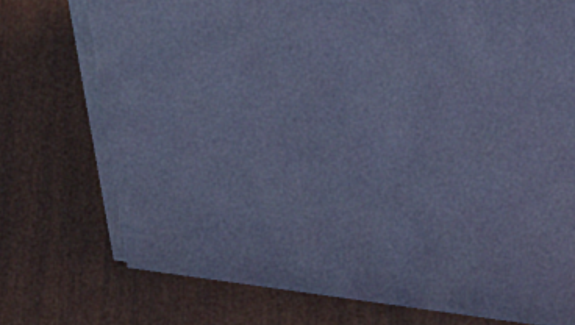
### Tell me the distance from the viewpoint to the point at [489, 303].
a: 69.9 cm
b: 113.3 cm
a

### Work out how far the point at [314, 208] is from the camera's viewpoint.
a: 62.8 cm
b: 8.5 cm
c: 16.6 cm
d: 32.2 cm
a

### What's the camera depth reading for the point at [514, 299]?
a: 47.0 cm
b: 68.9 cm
b

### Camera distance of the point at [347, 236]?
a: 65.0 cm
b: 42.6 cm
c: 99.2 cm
a

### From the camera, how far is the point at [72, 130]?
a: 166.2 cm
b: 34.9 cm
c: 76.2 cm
c

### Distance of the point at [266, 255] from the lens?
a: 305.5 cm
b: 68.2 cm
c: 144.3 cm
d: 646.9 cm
b

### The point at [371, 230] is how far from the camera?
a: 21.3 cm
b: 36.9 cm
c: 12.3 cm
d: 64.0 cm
d

